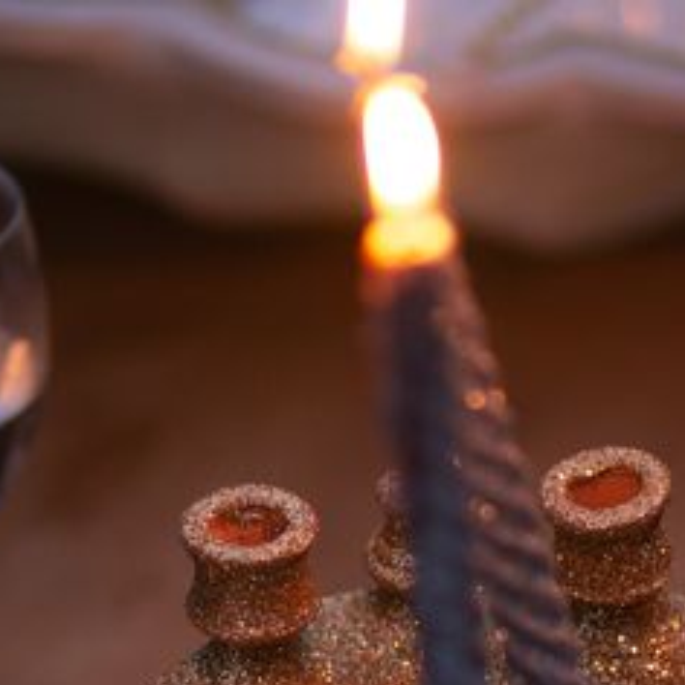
The depth of the lit candle flame at (404, 178) is 0.753 metres.
distance from the spot at (265, 169) to the spot at (593, 584) is roughly 0.345 metres
From the camera's viewpoint, the closer of the spot at (445, 76) and the tall silver candle at (442, 558) is the tall silver candle at (442, 558).
Between the lit candle flame at (404, 178) and the tall silver candle at (442, 558), the distance is 0.069 metres.
The spot at (262, 576) appears at a camera distance of 0.883 metres.
From where the picture was taken, the spot at (593, 584) is about 0.889 metres away.
The distance separating the spot at (445, 76) and the spot at (262, 576) is roughly 0.306 metres.
